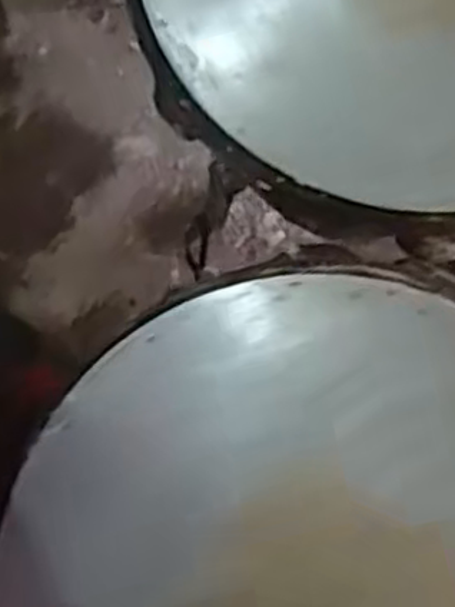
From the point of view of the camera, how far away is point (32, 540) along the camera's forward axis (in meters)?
0.615

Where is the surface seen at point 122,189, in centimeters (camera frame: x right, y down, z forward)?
(-15.7, -17.1, 144.4)

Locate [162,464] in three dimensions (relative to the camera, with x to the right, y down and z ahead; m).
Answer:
(-0.040, 0.097, 0.619)

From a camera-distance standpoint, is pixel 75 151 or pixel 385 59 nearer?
pixel 385 59

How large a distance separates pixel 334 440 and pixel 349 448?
0.035 ft

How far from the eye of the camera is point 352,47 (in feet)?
2.076

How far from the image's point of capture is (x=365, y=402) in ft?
1.985

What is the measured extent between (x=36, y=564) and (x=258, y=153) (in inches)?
11.17

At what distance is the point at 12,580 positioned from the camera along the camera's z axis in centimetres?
61.4

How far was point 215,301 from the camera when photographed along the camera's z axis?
0.618 metres

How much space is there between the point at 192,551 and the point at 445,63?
349 millimetres

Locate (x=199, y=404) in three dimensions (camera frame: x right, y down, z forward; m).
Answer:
(-0.017, 0.061, 0.618)

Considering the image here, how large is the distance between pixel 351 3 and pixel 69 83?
879 millimetres

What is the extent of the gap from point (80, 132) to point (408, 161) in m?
0.908

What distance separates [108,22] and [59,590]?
1.046m

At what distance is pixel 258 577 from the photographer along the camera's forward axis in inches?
23.64

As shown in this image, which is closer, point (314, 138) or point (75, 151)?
point (314, 138)

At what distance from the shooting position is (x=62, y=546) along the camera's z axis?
2.016 feet

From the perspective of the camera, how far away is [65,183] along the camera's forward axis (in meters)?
1.457

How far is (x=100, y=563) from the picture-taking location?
0.613 m
